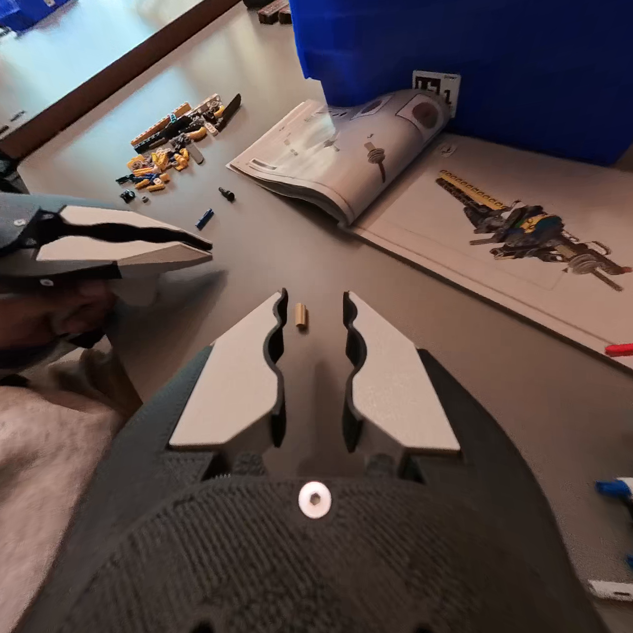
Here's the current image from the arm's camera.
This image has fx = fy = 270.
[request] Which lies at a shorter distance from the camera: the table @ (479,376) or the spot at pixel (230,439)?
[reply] The spot at pixel (230,439).
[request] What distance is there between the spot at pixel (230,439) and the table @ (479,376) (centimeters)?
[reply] 13.5 cm.
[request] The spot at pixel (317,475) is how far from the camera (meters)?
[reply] 0.143 m.
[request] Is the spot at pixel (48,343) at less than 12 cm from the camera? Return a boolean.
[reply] False
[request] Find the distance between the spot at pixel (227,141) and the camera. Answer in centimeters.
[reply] 32.7 cm.
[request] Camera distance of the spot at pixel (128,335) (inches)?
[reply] 8.9 in.
